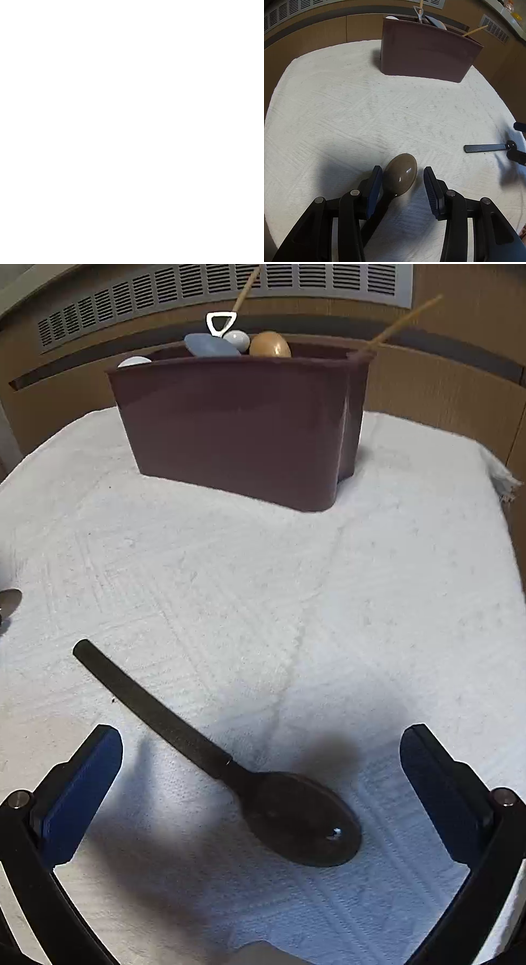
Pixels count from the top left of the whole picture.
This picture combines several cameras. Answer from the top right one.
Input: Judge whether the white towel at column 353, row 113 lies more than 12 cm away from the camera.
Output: Yep
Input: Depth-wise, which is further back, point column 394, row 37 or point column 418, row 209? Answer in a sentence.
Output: Point column 394, row 37 is further.
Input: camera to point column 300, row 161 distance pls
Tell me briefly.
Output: 12 cm, roughly.
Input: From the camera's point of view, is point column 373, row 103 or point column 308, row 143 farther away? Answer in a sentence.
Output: Point column 373, row 103 lies farther out.
